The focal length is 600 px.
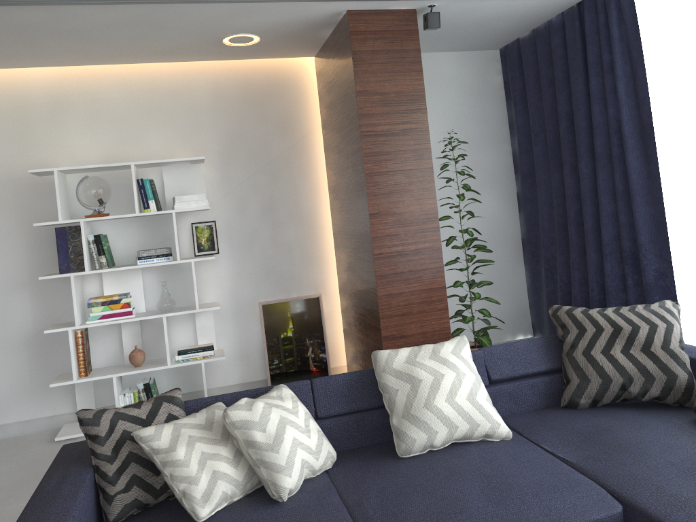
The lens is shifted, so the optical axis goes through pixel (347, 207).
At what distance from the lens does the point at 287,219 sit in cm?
472

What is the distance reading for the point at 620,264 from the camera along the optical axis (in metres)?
3.97

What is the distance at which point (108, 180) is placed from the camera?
441 centimetres

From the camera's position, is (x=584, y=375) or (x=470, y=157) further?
(x=470, y=157)

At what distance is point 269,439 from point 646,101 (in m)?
2.90

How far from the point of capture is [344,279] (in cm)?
447

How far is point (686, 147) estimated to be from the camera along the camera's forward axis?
3381mm

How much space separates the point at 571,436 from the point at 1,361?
376 cm

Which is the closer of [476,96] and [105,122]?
[105,122]

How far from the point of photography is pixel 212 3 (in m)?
3.35

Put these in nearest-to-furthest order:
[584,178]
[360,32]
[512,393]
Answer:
[512,393] → [360,32] → [584,178]

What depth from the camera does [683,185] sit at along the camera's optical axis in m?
3.50

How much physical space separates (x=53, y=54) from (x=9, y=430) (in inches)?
103

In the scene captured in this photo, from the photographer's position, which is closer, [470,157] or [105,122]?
[105,122]

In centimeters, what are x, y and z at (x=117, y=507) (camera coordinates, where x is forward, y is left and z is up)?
(209, 80, -104)

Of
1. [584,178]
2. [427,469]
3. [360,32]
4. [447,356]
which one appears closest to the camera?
[427,469]

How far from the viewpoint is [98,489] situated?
2.12 meters

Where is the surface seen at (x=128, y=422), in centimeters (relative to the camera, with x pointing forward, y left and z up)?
(223, 82, -80)

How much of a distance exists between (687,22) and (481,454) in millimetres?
2644

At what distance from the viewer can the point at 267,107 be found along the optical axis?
15.5 ft

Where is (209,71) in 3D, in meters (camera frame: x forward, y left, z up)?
(4.62, 1.07, 1.05)

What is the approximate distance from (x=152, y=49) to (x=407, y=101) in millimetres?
1771

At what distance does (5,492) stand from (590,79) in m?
4.28
